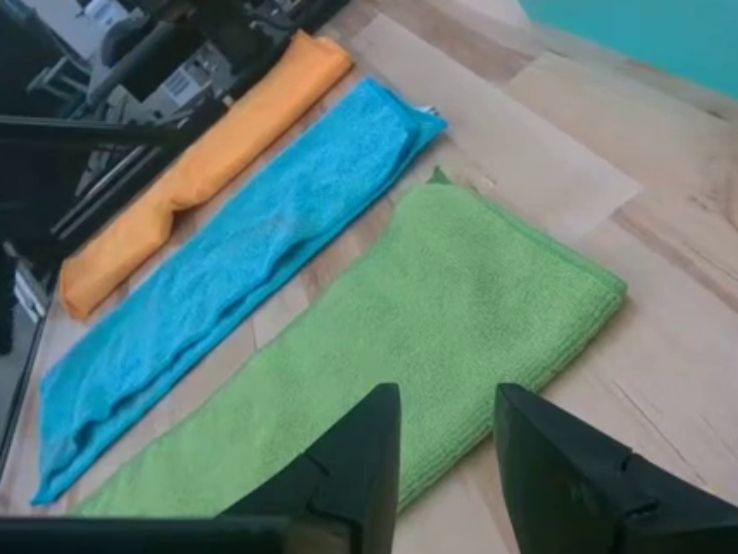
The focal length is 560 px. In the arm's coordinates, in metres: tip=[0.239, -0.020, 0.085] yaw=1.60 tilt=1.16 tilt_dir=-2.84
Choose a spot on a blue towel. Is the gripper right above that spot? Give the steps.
Blue towel: at (335, 171)
Spot straight below the gripper: (603, 550)
Offset right in the image ≈ -0.127 m
Offset up in the image ≈ 0.292 m
Image right, in the arm's axes = (cos(yaw), sin(yaw)) = (cos(1.60), sin(1.60)) = (-0.029, 1.000)
Image up, in the arm's axes = (-sin(yaw), cos(yaw)) = (-1.000, -0.029)
Move = offset right · image right + offset up · image up = -0.127 · (-0.029, 1.000) + 0.292 · (-1.000, -0.029) = (-0.288, -0.135) m
Goal = tip + move = (0.239, -0.020) + (-0.288, -0.135) = (-0.049, -0.155) m
Distance to move = √((-0.288)² + (-0.135)²) = 0.318 m
Lined up (within 0.02 m)? 0.318 ≥ 0.02, so no
